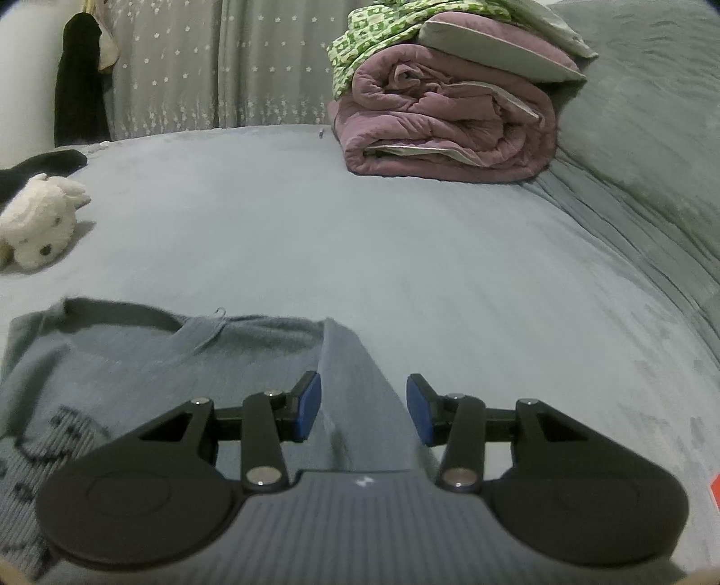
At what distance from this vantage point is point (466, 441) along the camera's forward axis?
0.067 meters

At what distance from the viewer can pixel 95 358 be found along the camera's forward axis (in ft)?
0.700

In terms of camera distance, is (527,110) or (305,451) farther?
(527,110)

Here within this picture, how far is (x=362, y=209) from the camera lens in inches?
19.26

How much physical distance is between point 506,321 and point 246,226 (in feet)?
1.113

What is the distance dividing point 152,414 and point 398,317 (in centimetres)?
21.7

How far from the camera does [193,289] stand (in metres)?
0.304

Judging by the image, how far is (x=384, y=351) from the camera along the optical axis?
0.856 ft

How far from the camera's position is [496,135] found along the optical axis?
25.05 inches

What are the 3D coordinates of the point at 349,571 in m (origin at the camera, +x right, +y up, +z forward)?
(-0.002, -0.037, 0.034)

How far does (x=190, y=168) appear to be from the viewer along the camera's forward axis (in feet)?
2.098

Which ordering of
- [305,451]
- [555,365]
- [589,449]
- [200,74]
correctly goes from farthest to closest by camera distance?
[200,74]
[555,365]
[305,451]
[589,449]

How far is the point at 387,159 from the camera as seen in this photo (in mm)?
638

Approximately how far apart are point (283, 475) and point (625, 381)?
327mm

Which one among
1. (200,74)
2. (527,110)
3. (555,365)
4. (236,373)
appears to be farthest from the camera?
(200,74)

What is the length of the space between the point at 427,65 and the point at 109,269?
0.672m

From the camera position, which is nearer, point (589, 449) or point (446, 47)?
point (589, 449)

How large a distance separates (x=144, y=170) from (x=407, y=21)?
2.272 ft

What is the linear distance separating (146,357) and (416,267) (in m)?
0.284

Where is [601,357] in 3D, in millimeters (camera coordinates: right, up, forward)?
(237, -59, 265)

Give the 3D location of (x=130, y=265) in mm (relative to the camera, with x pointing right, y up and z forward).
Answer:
(-278, 40, 328)

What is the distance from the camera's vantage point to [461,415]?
81mm

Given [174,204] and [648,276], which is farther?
[174,204]
